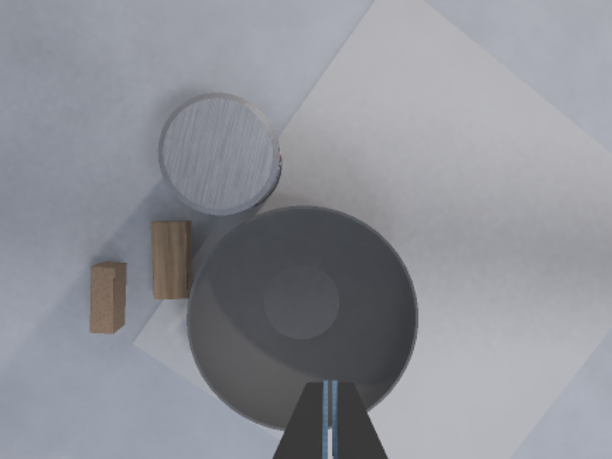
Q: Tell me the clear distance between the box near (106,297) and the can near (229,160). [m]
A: Around 0.082 meters
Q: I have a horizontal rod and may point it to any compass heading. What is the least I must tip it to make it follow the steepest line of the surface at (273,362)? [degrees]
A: Around 44 deg
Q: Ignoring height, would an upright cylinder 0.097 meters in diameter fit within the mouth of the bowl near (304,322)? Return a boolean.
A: True
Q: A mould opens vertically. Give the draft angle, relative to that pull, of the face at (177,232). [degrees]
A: Around 89 deg
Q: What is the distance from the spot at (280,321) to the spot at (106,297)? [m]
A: Around 0.136 meters
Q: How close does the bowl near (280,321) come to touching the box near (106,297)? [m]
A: Around 0.071 meters
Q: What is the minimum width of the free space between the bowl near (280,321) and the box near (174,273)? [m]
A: Around 0.024 meters
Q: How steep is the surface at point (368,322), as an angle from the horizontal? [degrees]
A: Around 46 deg
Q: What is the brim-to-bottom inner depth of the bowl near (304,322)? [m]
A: Around 0.074 meters
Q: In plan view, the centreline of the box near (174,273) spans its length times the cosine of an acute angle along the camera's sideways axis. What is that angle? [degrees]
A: Around 90 deg
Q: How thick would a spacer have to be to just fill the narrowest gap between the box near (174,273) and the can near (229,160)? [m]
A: Around 0.020 meters
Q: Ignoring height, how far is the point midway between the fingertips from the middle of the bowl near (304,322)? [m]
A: Around 0.040 meters
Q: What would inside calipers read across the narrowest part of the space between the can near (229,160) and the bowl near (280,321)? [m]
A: Around 0.006 meters
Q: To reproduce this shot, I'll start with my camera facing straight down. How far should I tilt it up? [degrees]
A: Around 4 deg
